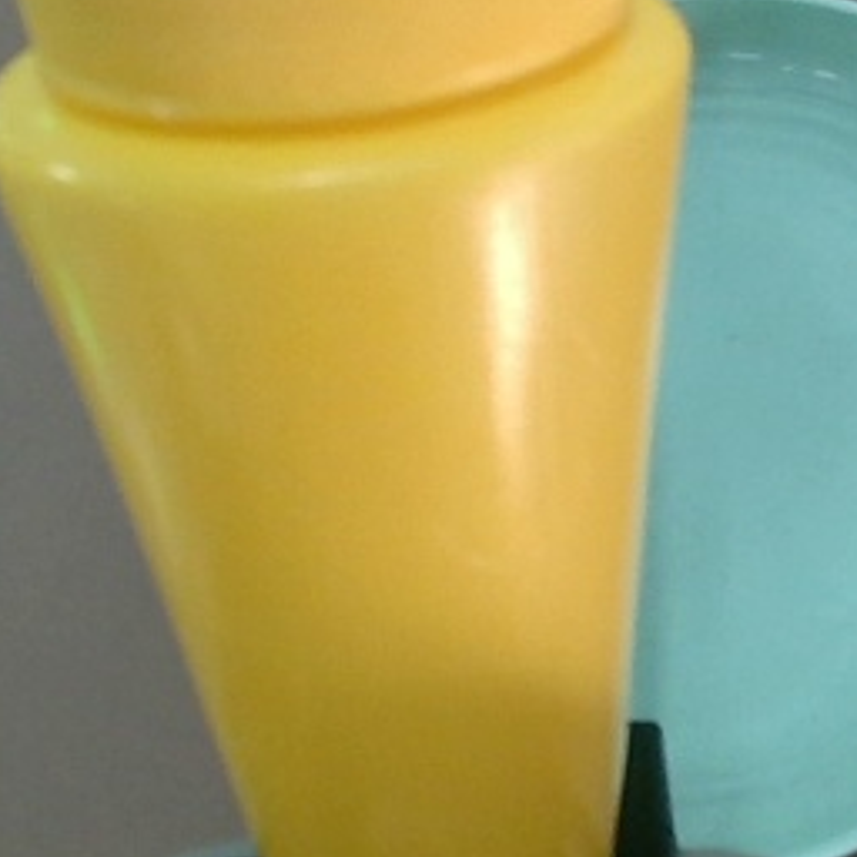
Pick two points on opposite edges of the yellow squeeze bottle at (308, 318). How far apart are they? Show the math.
Actual size: about 3.6 cm
Endpoints: (46, 297), (653, 346)
Size in the image = sqrt((653 - 46)^2 + (346 - 297)^2) = 609 px
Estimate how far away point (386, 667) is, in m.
0.078
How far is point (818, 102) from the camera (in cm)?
29.6
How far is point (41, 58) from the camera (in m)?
0.066
